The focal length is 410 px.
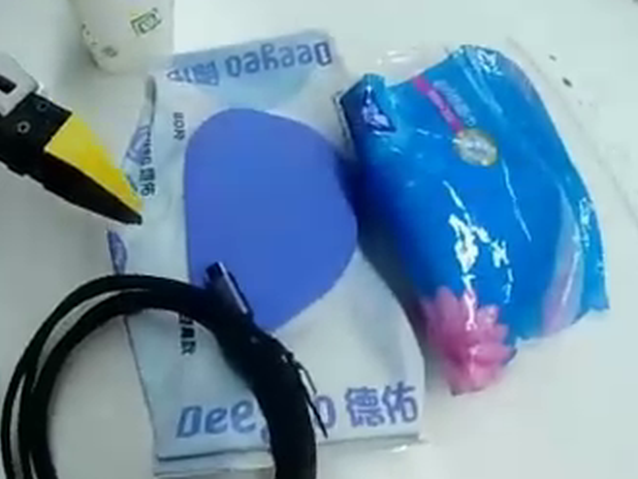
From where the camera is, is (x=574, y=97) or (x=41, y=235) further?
(x=574, y=97)

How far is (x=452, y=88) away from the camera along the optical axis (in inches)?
6.38

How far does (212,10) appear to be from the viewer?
0.858 feet

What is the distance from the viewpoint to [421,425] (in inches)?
5.39

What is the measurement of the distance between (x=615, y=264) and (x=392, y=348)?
0.580 feet

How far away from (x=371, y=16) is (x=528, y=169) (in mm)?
198

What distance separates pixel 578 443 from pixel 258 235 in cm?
18.8

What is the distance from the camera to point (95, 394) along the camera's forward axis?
0.142 m

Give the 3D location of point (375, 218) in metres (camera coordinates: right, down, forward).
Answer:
(0.023, -0.009, 0.167)

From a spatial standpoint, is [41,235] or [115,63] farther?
[115,63]

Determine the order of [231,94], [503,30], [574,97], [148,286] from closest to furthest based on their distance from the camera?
1. [148,286]
2. [231,94]
3. [574,97]
4. [503,30]

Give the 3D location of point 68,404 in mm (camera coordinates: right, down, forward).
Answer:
(-104, 64, 138)

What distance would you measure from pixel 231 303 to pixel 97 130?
0.139 m

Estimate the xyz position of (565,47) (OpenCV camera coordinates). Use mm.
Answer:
(244, -205, 326)

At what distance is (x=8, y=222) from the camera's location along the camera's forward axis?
17.2 cm

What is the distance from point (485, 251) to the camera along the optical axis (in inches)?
5.47

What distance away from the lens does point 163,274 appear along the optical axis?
16.1 centimetres

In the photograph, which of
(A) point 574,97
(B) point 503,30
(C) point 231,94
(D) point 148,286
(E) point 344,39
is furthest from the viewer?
(B) point 503,30

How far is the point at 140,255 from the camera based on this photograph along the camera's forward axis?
16.3cm

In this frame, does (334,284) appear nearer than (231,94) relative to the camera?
Yes

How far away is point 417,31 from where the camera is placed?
0.278m

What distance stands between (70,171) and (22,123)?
29 millimetres

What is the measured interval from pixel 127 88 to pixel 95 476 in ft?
0.690
